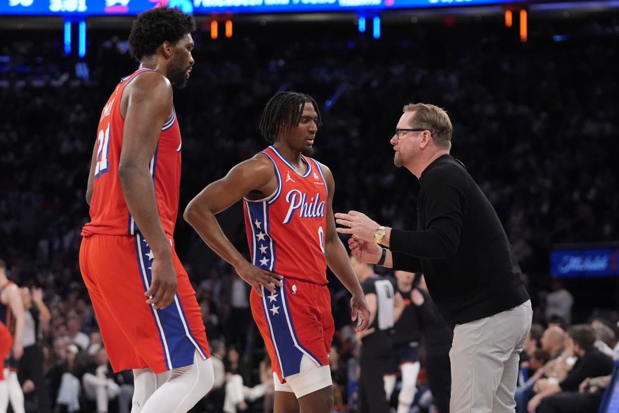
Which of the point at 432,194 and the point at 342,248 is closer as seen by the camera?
the point at 432,194

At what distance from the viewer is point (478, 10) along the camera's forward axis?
34.0m

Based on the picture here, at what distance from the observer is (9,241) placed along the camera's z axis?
114ft

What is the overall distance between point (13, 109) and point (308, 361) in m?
32.6

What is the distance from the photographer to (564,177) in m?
34.7

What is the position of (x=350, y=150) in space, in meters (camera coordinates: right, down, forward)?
(0.95, -1.29, 38.09)

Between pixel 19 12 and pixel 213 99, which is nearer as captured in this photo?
pixel 19 12

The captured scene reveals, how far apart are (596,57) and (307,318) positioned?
32256 millimetres

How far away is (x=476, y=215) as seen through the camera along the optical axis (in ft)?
26.7

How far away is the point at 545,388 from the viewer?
15891 mm

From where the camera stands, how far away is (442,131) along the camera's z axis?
849 centimetres

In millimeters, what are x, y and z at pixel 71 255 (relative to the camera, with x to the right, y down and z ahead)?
(-4844, 1006, 33531)

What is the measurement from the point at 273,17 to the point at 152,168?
28.6 meters

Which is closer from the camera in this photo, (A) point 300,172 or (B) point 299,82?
(A) point 300,172

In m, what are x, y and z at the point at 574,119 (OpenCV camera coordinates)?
(5.97, -1.96, 37.09)

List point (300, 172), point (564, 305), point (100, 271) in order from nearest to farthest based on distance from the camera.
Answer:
1. point (100, 271)
2. point (300, 172)
3. point (564, 305)

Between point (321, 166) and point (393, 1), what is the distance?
24.4m

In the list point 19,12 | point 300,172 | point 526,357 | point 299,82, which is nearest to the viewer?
point 300,172

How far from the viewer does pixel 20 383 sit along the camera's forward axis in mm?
20000

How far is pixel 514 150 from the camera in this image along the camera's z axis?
36469 millimetres

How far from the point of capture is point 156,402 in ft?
22.5

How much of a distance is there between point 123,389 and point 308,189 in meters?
12.7

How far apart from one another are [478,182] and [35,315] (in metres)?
17.9
